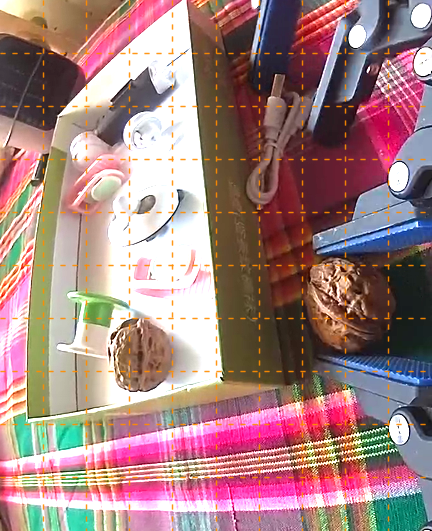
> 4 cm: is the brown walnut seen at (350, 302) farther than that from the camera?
Yes
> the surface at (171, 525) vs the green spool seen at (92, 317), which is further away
The green spool seen at (92, 317)
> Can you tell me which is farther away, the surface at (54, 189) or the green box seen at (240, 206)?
The surface at (54, 189)
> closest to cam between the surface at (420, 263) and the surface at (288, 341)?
The surface at (420, 263)
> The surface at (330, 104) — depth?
13.2 cm
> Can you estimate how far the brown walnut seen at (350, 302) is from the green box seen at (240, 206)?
6.6 cm
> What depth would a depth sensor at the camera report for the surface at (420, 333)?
10.8 cm
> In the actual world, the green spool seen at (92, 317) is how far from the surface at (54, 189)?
12.3 cm
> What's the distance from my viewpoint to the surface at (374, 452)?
10.5 cm
